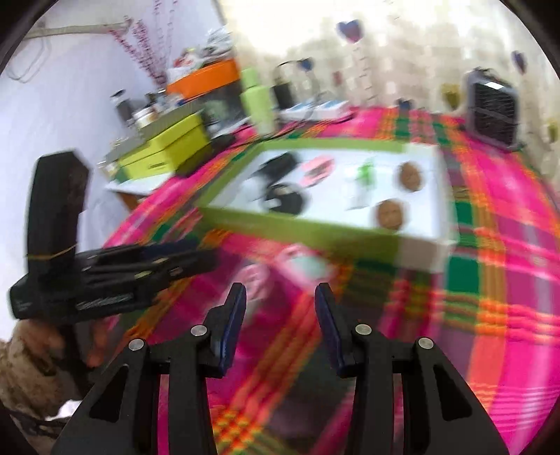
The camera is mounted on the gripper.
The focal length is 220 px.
Q: Can you tell how far the spot at (128, 201) is from the camera?
A: 0.906 metres.
Q: Using depth, how far is the spot at (128, 201) from the spot at (256, 148)?
A: 0.966 metres.
Q: Is the spot at (256, 148) less than 0.2 metres out from the lens? (Y/N)
A: N.
